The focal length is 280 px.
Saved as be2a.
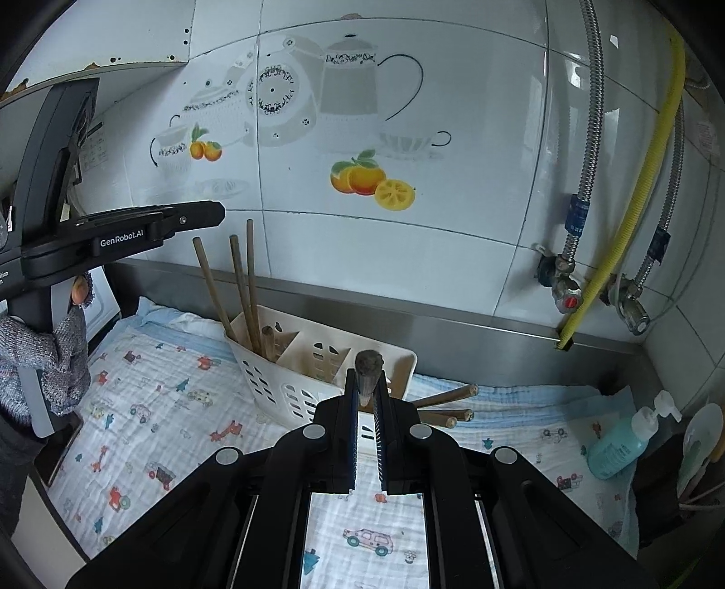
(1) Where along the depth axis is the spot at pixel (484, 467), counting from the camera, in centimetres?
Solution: 6.5 centimeters
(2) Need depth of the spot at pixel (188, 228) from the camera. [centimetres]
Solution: 15.7 centimeters
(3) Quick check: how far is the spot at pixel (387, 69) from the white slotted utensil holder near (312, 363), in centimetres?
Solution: 34.1 centimeters
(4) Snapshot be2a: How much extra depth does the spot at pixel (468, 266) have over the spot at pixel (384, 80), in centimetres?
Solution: 10.7 centimeters
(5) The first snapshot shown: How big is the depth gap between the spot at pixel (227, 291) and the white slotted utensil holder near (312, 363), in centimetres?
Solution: 9.5 centimeters
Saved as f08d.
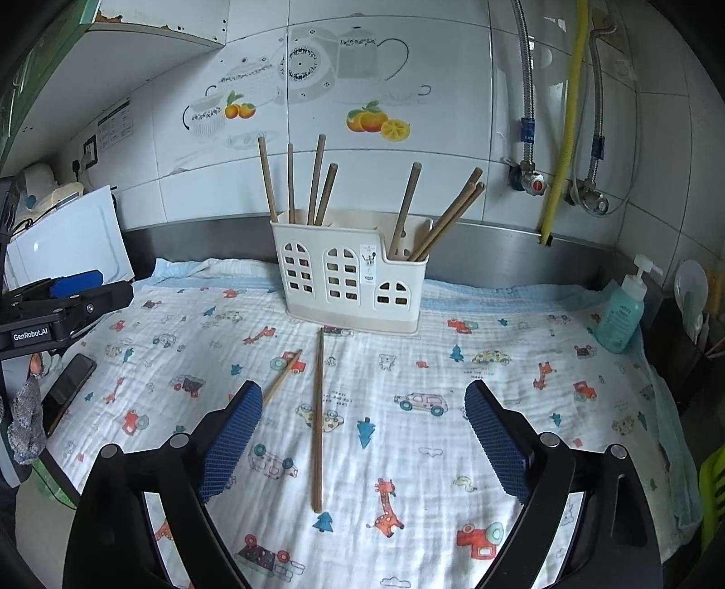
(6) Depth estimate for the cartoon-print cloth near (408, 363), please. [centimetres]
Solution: 32.2 centimeters
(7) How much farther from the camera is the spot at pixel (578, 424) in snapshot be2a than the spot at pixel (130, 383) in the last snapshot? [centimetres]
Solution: 4.7 centimeters
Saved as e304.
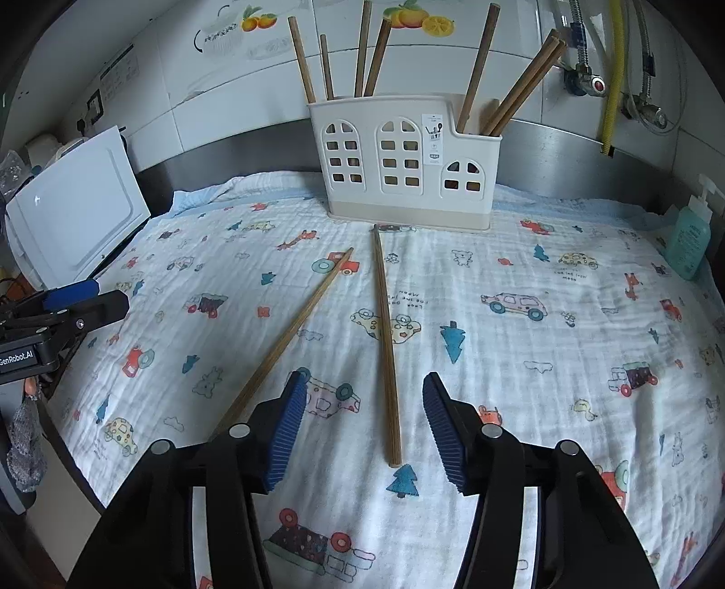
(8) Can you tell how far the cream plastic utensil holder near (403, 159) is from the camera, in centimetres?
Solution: 24.0 centimeters
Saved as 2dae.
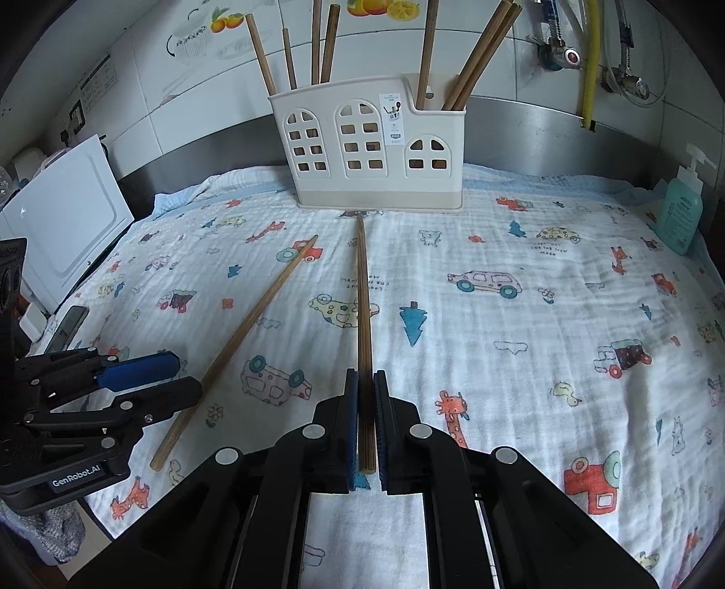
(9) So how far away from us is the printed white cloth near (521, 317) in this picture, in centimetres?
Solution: 16.4 centimeters
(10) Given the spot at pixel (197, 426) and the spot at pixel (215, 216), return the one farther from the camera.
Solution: The spot at pixel (215, 216)
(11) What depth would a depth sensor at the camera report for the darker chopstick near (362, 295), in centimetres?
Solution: 17.3 centimeters
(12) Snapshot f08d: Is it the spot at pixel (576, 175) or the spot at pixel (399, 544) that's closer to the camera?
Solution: The spot at pixel (399, 544)
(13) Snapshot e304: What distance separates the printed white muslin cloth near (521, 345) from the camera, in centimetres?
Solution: 17.1 centimeters
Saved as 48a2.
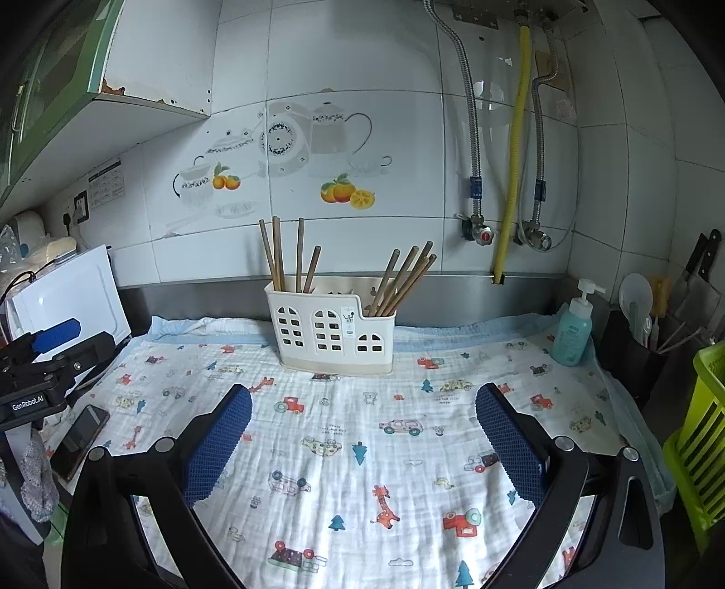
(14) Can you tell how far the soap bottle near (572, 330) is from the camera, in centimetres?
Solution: 39.2 centimeters
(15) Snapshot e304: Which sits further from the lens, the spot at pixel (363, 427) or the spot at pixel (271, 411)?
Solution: The spot at pixel (363, 427)
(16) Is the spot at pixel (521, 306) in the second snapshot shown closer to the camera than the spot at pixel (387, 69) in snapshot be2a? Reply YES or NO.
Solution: NO
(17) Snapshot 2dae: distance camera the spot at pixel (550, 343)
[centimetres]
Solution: 14.6 centimeters
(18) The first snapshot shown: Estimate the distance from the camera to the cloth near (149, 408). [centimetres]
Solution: 32.0 centimeters
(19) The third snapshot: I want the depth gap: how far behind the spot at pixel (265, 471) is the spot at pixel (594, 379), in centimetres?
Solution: 7.6 centimeters
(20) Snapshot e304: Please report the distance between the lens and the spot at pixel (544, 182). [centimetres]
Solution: 32.9 centimeters
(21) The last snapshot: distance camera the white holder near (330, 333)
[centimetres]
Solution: 40.8 centimeters
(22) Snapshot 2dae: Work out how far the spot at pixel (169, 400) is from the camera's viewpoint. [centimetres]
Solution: 11.5 centimeters
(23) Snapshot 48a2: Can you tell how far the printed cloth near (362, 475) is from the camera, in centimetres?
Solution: 27.3 centimeters
